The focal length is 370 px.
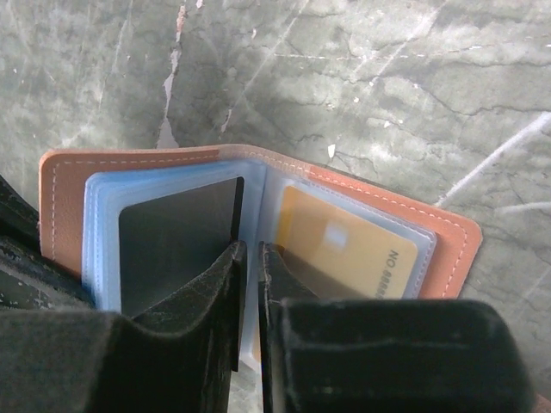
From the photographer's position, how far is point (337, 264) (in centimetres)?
13.6

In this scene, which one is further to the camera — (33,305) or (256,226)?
(256,226)

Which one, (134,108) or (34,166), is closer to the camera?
(134,108)

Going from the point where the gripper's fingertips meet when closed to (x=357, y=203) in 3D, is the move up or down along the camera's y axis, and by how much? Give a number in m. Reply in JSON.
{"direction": "up", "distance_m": 0.019}

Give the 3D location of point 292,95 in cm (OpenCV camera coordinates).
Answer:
(0.6, -4.0, 13.4)

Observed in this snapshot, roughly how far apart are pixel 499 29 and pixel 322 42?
0.05 m

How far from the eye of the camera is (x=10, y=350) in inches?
1.22

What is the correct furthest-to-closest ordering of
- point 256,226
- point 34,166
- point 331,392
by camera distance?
point 34,166 > point 256,226 > point 331,392

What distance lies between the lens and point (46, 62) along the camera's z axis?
0.727ft

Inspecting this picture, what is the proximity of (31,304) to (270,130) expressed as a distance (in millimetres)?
101

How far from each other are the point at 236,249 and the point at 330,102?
0.06 meters

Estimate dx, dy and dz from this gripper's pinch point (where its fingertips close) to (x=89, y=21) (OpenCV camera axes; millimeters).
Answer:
(-87, -114, 40)

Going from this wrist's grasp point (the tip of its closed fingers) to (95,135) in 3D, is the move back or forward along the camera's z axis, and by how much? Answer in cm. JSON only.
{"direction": "forward", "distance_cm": 6.1}

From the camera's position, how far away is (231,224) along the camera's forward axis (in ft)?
0.49

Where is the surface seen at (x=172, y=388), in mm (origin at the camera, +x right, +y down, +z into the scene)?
(-15, 26, 53)

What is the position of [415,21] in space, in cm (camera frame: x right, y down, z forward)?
(4.0, -5.3, 10.7)

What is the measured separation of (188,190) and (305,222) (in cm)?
4.4

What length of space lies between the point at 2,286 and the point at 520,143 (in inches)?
6.19

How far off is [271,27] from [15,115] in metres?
0.23

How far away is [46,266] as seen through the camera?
0.11 m

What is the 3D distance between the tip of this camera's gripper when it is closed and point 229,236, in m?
0.01

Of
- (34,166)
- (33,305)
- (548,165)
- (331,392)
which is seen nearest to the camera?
(331,392)

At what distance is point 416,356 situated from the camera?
3.1cm

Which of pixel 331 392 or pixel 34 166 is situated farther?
pixel 34 166

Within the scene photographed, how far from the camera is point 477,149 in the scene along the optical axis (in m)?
0.11

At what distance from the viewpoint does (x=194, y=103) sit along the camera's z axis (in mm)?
162

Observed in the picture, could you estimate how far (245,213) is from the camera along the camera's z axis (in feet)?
0.50
